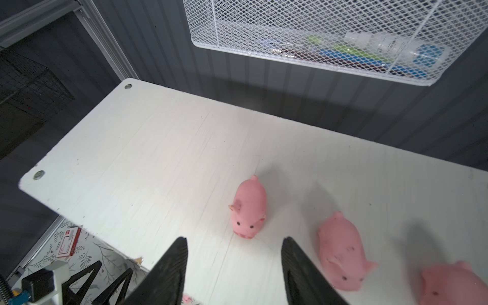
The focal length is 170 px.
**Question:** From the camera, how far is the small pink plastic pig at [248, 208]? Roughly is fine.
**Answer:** 14 cm

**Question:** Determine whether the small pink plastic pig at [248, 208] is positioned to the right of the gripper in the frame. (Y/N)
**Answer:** Y

